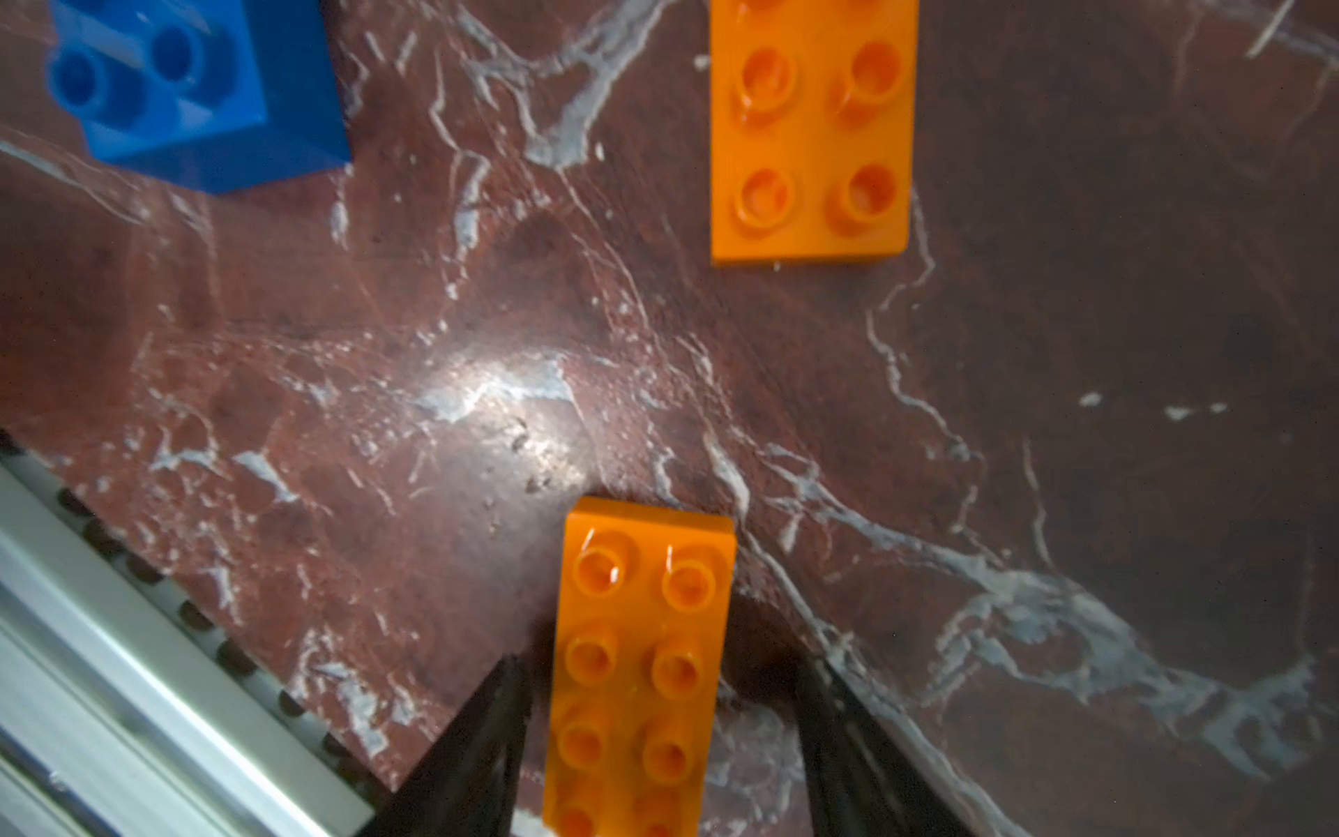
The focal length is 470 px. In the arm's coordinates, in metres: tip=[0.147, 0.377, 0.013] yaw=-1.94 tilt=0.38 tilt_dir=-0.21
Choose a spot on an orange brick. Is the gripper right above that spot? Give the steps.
Orange brick: at (644, 616)
Spot straight below the gripper: (661, 679)
Offset right in the image ~ -0.003 m
Offset up in the image ~ 0.015 m
Image right, in the arm's axes = (cos(yaw), sin(yaw)) = (cos(-1.94), sin(-1.94)) = (-0.361, -0.933)
Image up, in the arm's axes = (-sin(yaw), cos(yaw)) = (0.933, -0.361)
Move = offset right * image right + offset up * image up = -0.003 * (-0.361, -0.933) + 0.015 * (0.933, -0.361) = (0.015, -0.003) m
Target = tip + move = (0.147, 0.377) + (0.015, -0.003) = (0.162, 0.374) m
Distance to move = sqrt(0.015**2 + (-0.003)**2) = 0.015 m
Lined up (within 0.02 m)? 0.015 < 0.02, so yes
